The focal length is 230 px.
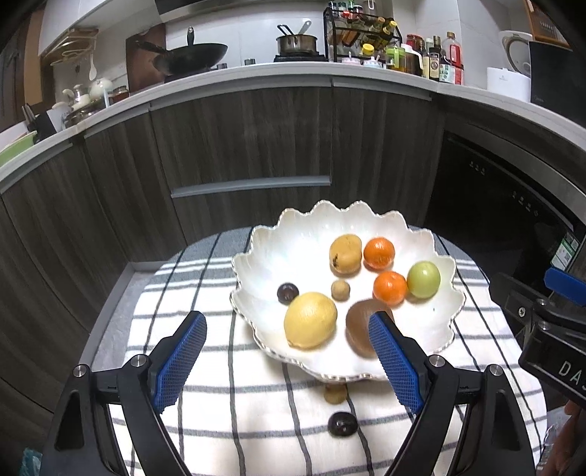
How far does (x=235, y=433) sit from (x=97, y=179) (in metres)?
1.02

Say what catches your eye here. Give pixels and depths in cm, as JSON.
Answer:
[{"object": "green apple", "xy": [423, 279], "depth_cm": 25.2}, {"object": "dark plum", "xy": [287, 293], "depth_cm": 28.3}, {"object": "mango", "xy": [345, 254], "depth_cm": 31.6}, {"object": "striped cloth", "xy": [199, 281], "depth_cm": 33.7}, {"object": "small tan longan", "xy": [340, 289], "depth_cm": 28.5}, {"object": "lemon", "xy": [310, 325], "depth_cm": 21.9}]

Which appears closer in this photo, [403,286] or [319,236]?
[403,286]

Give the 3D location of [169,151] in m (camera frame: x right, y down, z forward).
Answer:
(-0.420, -0.305, 0.680)

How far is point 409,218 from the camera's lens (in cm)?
88.8

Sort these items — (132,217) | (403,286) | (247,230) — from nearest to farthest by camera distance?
(403,286)
(247,230)
(132,217)

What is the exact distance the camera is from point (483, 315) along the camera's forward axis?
0.25 m

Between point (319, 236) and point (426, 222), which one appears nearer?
point (319, 236)

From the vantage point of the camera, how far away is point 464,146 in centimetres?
53.0

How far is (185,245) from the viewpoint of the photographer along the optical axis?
92.5 centimetres

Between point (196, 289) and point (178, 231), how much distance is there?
2.140ft

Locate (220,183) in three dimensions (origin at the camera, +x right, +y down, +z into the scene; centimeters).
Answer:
(-25.2, -19.3, 77.5)

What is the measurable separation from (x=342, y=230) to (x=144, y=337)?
1.130 feet

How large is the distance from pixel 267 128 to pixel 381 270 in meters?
0.56

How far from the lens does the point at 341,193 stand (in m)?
0.81

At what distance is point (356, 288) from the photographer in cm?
31.2

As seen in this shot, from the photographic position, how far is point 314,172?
76.7 cm

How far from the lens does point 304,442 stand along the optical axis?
0.521 feet
